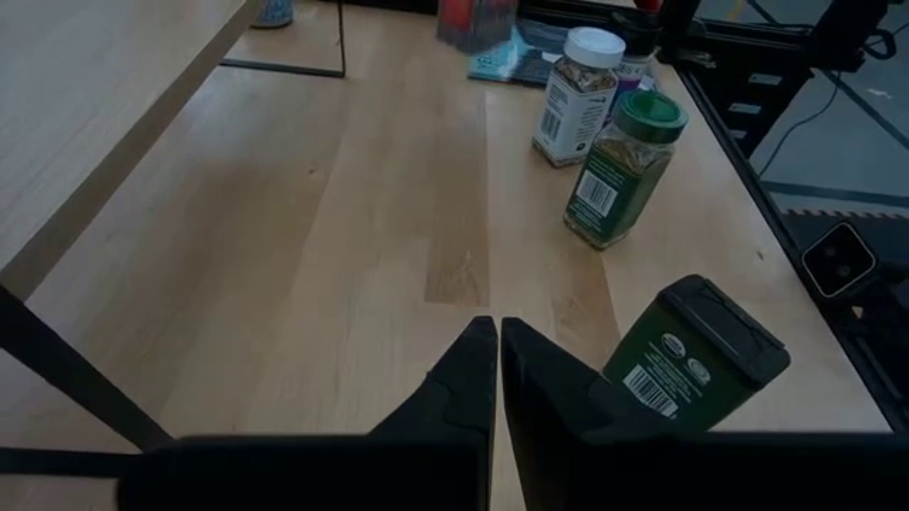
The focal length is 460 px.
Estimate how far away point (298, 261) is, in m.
0.310
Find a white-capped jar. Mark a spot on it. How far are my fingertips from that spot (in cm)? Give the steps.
Where the fingertips would meet: pixel (500, 339), depth ≈ 11.0 cm
White-capped jar: pixel (583, 84), depth ≈ 35.8 cm
Ahead = object depth − fingertip depth = 35.8 − 11.0 = 24.8 cm
Right of the fingertips ≈ 8.7 cm
Down from the fingertips ≈ -15.6 cm
Total distance = √(ahead² + right² + down²) = √(24.8² + 8.7² + (-15.6)²) = 30.6 cm
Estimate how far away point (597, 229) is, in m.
0.338
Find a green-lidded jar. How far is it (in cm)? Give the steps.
Position in the image: (632, 149)
Edge pixels: (583, 237), (663, 95)
Size in the image = √((663 − 583)² + (237 − 95)²) = 163 px
Real size ≈ 11.1 cm
Distance = focal length × real size / size in the image = 460 × 11.1 / 163 = 31.3 cm
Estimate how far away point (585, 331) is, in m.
0.300
